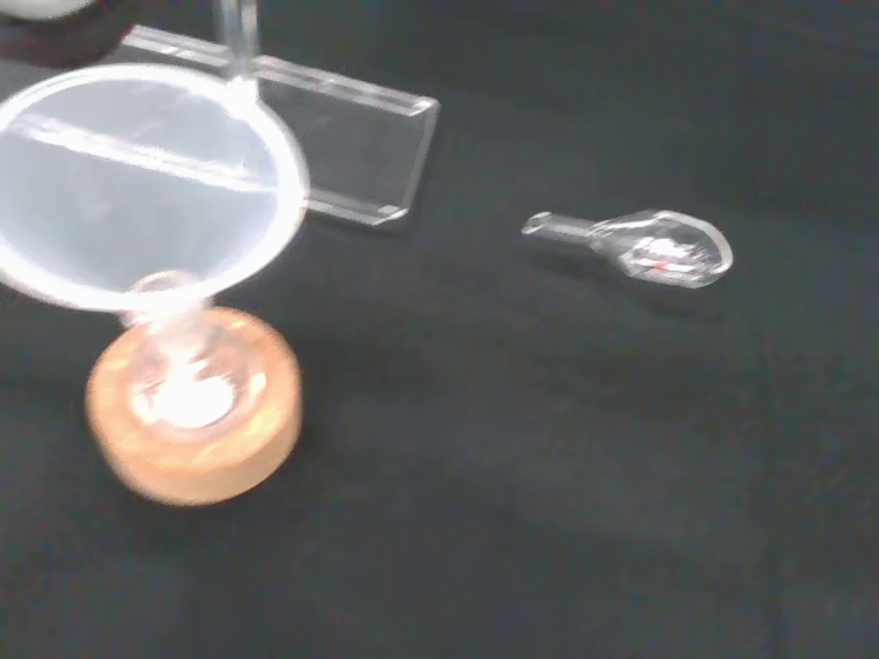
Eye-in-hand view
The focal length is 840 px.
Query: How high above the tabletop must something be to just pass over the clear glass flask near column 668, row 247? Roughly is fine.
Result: 0.02 m
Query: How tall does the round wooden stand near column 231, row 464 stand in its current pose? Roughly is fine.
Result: 0.04 m
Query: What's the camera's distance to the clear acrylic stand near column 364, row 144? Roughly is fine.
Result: 0.48 m
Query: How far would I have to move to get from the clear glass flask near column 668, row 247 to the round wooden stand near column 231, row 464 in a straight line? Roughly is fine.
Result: 0.25 m
